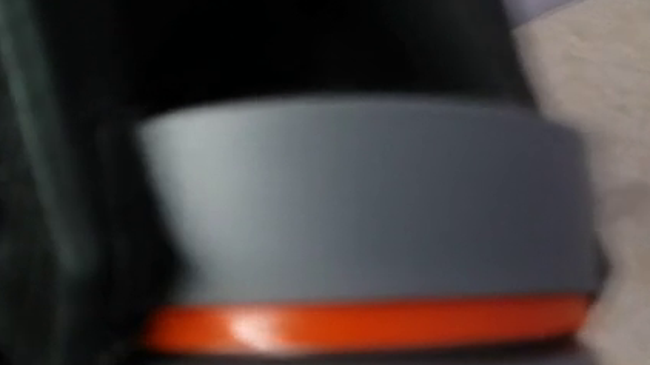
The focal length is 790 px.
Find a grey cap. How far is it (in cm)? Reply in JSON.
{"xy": [382, 197], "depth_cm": 5.6}
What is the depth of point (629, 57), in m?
0.670
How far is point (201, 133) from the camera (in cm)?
5.7
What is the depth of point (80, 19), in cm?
6.4
